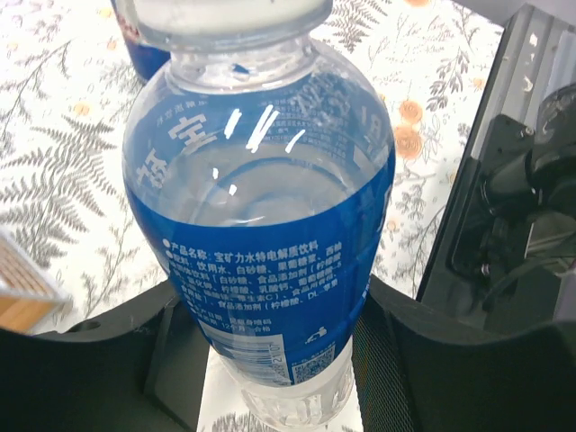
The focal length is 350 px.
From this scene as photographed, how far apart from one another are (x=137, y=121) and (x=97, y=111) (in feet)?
1.024

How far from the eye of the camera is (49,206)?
29.7cm

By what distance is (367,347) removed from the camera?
0.098 m

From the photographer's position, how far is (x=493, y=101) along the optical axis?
1.343ft

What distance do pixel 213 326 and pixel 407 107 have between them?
0.376 metres

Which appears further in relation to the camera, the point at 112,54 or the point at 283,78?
the point at 112,54

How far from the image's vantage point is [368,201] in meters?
0.061

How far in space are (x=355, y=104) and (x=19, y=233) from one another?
1.056 feet

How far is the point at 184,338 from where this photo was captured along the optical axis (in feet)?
0.332

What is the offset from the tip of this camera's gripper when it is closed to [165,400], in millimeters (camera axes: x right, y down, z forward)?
(-27, 26, -64)

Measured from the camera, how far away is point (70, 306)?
277 millimetres

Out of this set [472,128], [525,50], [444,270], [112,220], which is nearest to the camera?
[112,220]

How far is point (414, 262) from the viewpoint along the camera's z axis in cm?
33.4

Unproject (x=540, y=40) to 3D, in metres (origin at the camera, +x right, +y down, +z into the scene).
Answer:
(0.336, -0.232, 0.452)

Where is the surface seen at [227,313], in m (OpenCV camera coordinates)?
(-0.010, 0.018, 0.068)

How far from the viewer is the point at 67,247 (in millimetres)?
290

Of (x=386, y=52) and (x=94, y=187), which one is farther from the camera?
(x=386, y=52)

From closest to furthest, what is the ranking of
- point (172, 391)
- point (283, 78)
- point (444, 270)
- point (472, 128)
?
point (283, 78)
point (172, 391)
point (444, 270)
point (472, 128)

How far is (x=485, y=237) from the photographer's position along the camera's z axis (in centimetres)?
34.5

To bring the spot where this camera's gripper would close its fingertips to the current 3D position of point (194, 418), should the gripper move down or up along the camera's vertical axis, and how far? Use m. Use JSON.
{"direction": "down", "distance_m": 0.046}

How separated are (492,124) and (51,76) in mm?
458

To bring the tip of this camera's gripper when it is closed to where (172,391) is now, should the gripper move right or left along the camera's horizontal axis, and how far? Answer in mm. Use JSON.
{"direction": "left", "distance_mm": 27}

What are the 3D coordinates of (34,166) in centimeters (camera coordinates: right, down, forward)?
(-21.5, -4.7, 30.5)

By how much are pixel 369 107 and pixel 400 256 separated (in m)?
0.290

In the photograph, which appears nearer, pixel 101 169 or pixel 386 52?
pixel 101 169

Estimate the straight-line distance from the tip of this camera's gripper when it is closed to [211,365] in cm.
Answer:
17.3

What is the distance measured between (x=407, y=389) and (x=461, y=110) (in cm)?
40.9
